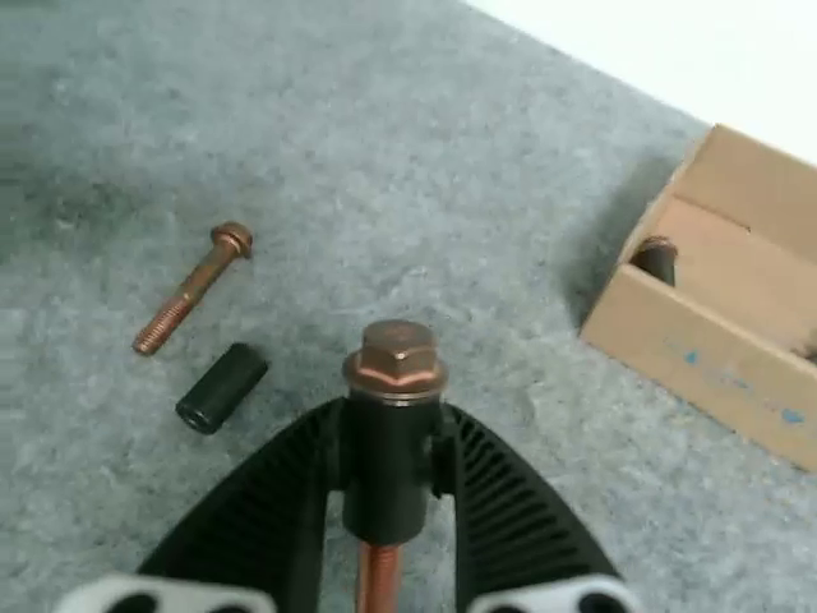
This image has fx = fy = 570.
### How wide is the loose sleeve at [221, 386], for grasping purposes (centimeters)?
About 1.8 centimeters.

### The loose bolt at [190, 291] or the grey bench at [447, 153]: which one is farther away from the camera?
The grey bench is farther.

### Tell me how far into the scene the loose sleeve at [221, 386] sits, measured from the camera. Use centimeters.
It's 21.9 centimeters away.

